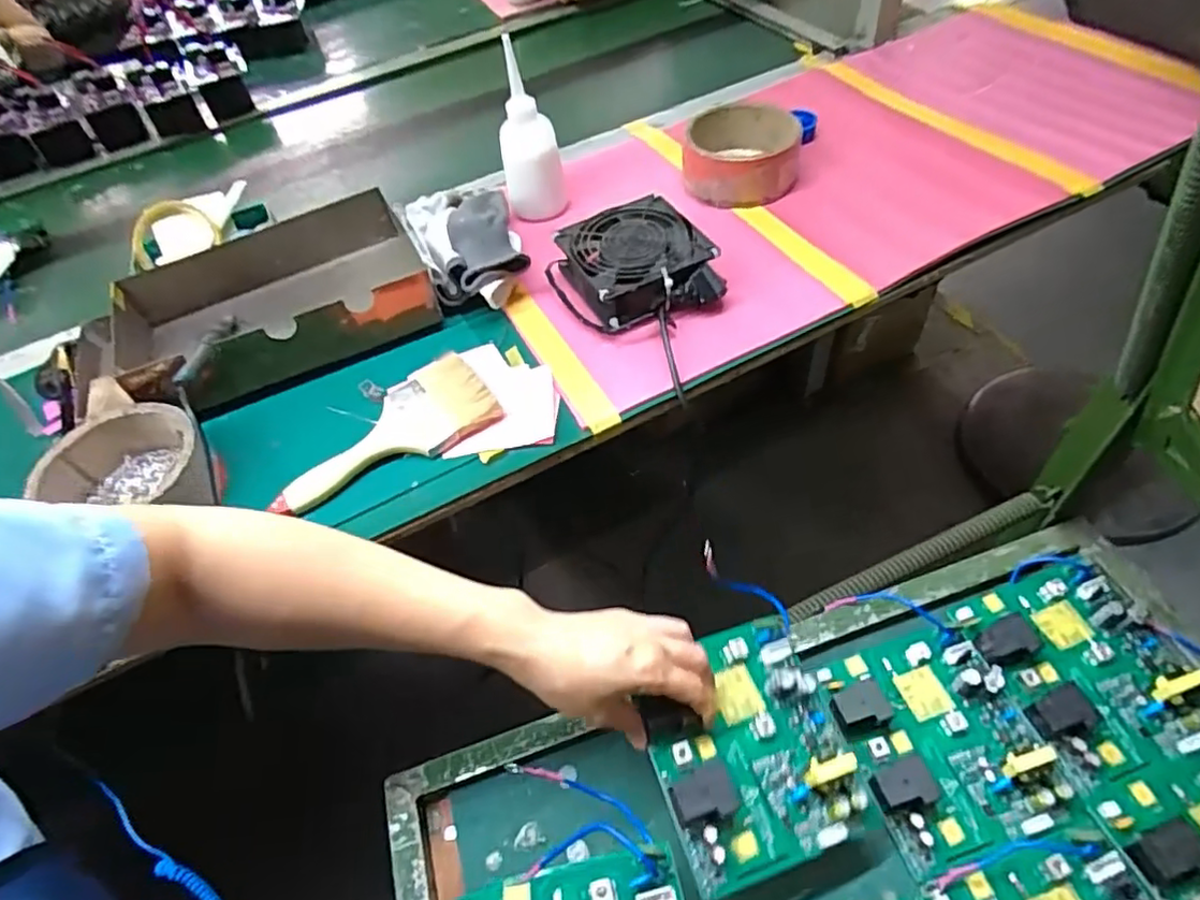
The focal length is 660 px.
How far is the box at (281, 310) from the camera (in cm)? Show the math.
Endpoints: (115, 365), (418, 255)
Real span ≈ 31.4 cm
Span in pixels = sqrt((418 - 115)^2 + (365 - 255)^2) = 322 px
Distance from the camera = focal length * real span / span in pixels = 660 * 31.4 / 322 = 64.4 cm
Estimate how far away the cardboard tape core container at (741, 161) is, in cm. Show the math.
Endpoints: (682, 153), (800, 153)
Real span ≈ 13.2 cm
Span in pixels = 800 - 682 = 118 px
Distance from the camera = focal length * real span / span in pixels = 660 * 13.2 / 118 = 73.8 cm
